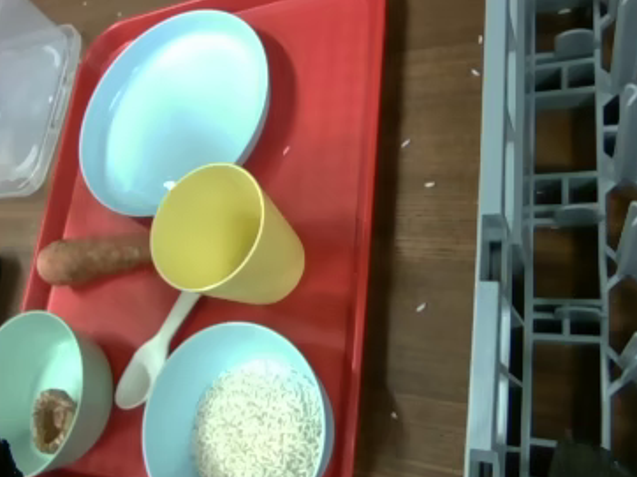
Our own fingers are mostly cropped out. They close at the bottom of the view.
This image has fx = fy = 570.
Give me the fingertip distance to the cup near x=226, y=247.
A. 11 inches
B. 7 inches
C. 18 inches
A
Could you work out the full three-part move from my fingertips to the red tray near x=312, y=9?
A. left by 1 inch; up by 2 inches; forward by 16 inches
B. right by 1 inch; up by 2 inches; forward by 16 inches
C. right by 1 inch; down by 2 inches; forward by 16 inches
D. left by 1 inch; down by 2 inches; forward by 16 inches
B
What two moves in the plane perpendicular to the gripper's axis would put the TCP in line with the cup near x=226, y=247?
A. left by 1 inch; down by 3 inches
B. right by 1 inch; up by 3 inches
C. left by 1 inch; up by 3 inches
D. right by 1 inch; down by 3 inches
A
